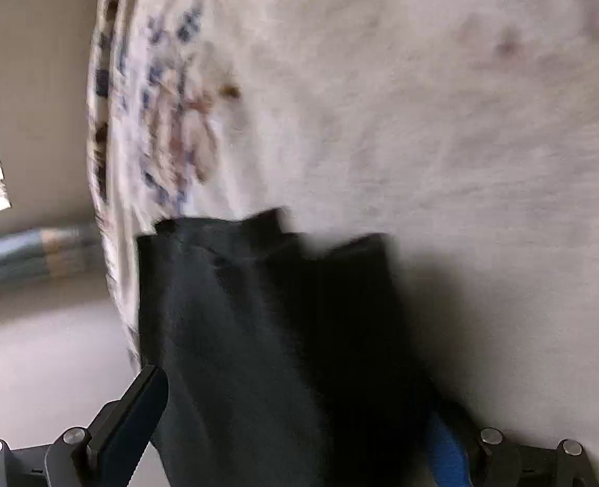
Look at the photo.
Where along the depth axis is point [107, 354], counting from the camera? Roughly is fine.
58 inches

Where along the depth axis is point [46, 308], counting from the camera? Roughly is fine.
54 inches

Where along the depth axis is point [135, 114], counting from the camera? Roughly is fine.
12 inches

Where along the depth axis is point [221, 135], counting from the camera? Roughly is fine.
7 inches

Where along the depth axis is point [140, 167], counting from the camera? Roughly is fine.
12 inches

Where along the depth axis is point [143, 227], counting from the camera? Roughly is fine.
13 inches

